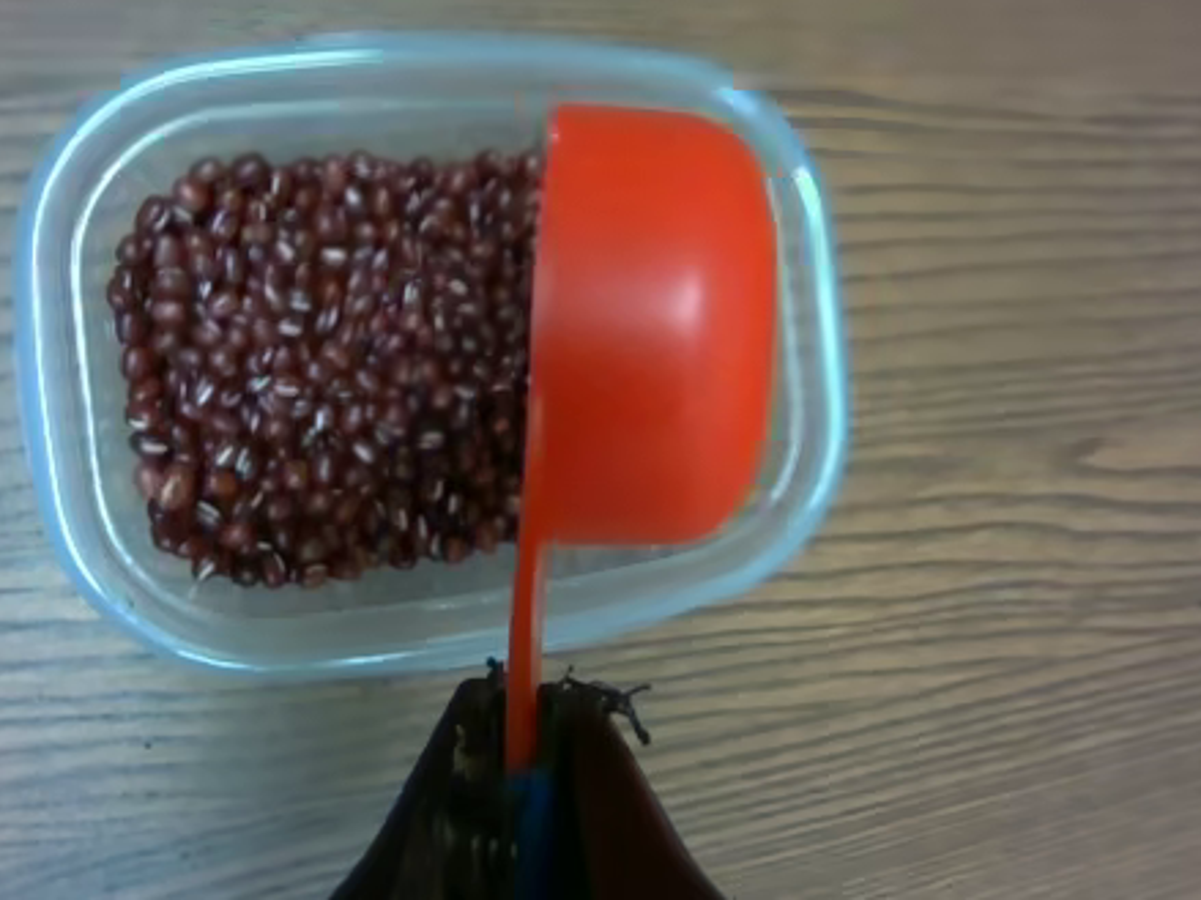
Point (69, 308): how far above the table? 0.069 metres
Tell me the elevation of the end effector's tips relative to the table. 0.147 metres
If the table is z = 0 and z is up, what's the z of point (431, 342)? 0.049 metres
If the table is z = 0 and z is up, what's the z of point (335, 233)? 0.050 metres
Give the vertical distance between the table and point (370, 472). 0.047 metres
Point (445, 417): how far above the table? 0.049 metres
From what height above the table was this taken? 0.239 metres
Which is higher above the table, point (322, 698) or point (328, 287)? Point (328, 287)
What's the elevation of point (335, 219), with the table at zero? 0.050 metres
